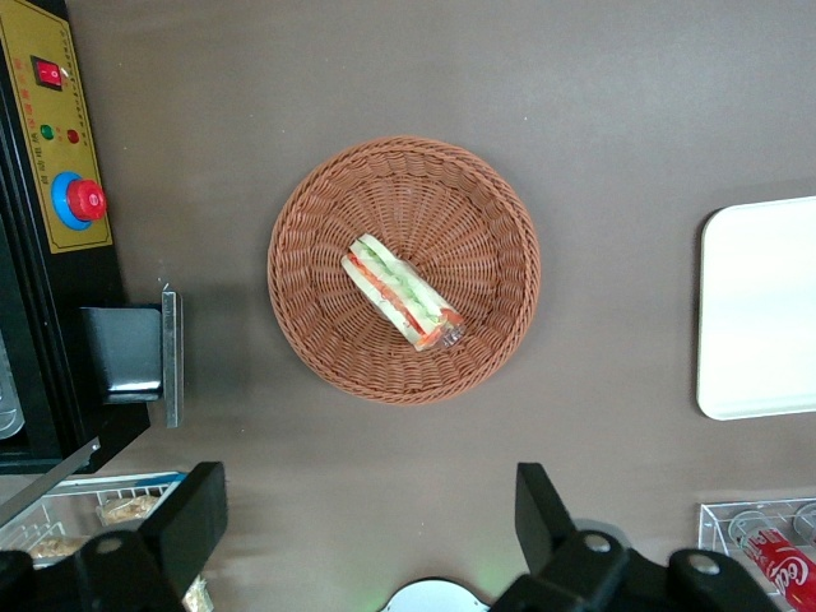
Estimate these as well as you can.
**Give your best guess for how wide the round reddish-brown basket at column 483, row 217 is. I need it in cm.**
About 29.4 cm

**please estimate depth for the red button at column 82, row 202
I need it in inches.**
About 19.3 in

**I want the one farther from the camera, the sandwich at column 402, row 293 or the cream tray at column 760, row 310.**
The cream tray

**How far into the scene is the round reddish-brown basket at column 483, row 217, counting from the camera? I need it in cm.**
About 55.0 cm

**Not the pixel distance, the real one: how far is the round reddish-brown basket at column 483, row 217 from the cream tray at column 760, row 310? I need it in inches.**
About 13.9 in

